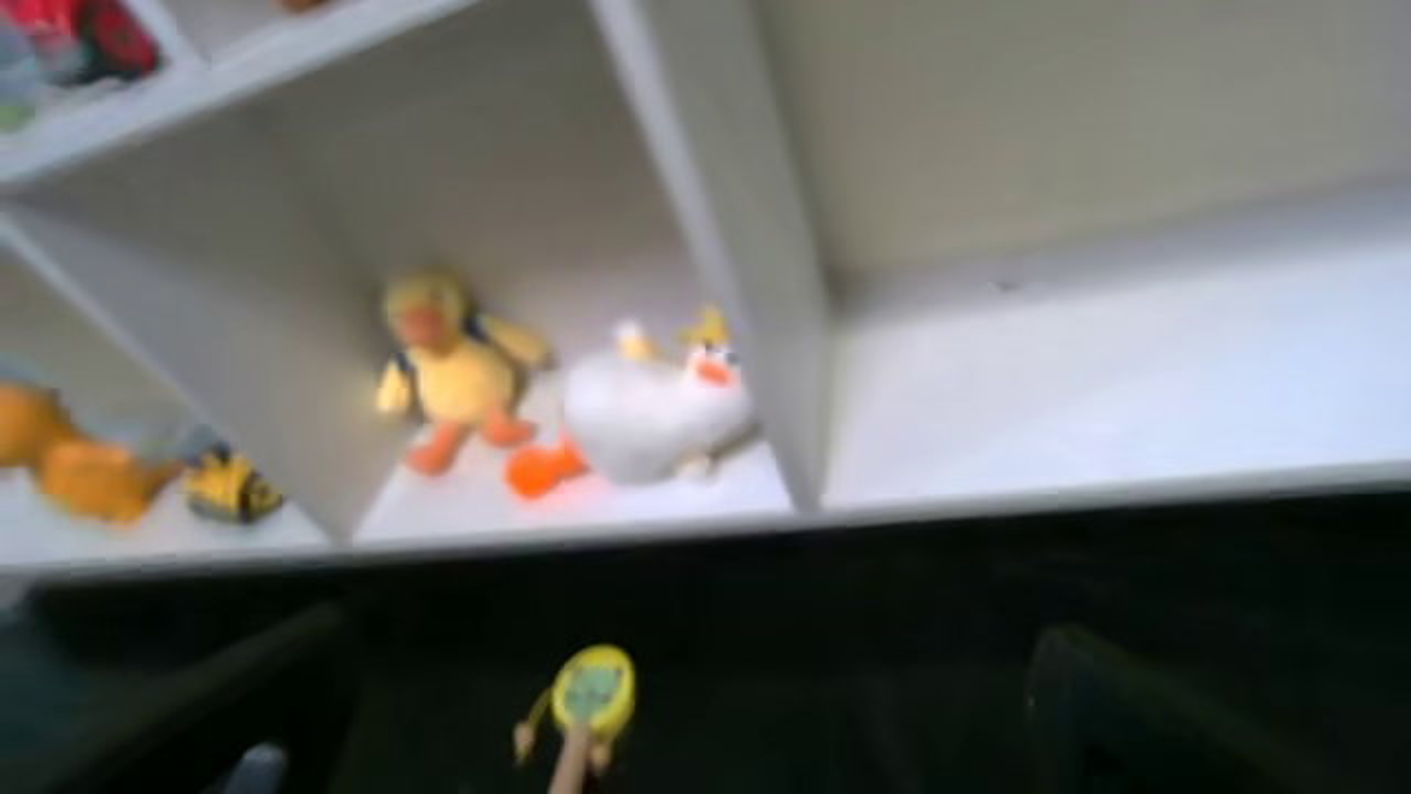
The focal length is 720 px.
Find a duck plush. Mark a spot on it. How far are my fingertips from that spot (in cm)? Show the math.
Where the fingertips would meet: pixel (703, 626), depth ≈ 9.9 cm
Duck plush: pixel (658, 411), depth ≈ 39.0 cm
Ahead = object depth − fingertip depth = 39.0 − 9.9 = 29.1 cm
Right of the fingertips ≈ -2.3 cm
Down from the fingertips ≈ -2.7 cm
Total distance = √(ahead² + right² + down²) = √(29.1² + (-2.3)² + (-2.7)²) = 29.3 cm
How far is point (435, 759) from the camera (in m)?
0.44
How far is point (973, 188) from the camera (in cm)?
45.8
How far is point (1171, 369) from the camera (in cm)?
35.9
